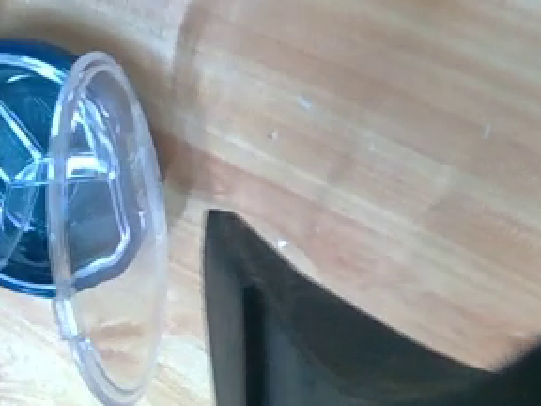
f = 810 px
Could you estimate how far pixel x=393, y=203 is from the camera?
207 mm

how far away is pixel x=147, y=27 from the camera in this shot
199 mm

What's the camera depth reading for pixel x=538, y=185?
197 mm

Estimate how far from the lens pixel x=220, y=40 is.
197 mm

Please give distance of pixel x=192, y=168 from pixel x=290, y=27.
47 mm

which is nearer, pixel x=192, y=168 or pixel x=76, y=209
pixel x=76, y=209

